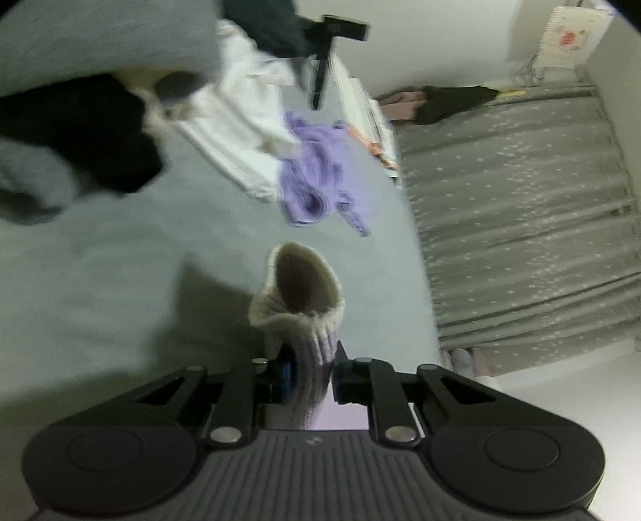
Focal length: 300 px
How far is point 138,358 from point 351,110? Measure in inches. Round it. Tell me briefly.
About 31 in.

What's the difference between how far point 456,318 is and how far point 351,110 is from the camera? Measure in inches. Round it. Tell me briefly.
Estimated 63 in.

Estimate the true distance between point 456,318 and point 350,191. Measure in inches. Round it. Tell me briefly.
approx 88 in

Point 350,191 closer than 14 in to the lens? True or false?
false

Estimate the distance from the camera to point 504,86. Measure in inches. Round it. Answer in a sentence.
I'd say 70 in.

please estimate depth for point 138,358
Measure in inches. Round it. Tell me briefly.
5 in from the camera.

